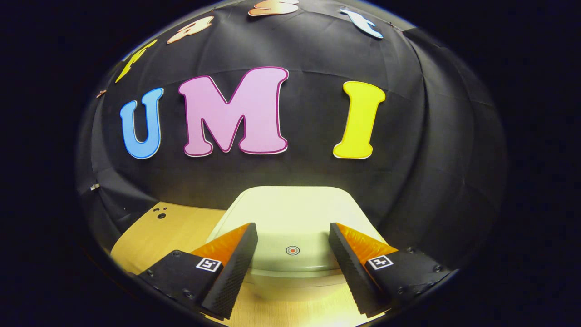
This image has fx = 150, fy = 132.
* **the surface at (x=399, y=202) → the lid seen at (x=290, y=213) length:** 681 mm.
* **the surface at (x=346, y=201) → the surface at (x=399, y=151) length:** 462 mm.
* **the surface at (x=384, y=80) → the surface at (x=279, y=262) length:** 624 mm.
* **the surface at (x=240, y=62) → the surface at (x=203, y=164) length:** 402 mm.
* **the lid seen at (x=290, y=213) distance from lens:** 206 mm.
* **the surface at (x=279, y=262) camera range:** 118 mm.
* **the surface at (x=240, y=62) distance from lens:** 305 mm.
